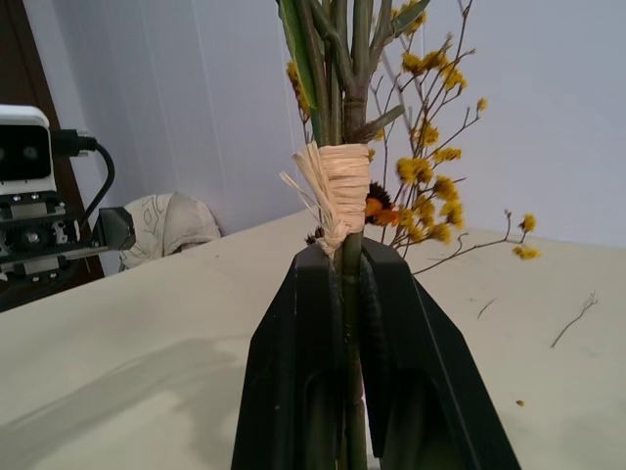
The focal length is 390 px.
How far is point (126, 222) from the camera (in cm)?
22.5
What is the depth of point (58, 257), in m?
0.235
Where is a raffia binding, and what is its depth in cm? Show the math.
Pixel: (335, 191)
Opposite edges: (313, 142), (361, 228)
Size in pixels = sqrt((361 - 313)^2 + (228 - 142)^2) = 98 px
True size ≈ 2.3 cm
Depth = focal length * true size / size in pixels = 390 * 2.3 / 98 = 9.2 cm
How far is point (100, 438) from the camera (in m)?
0.325
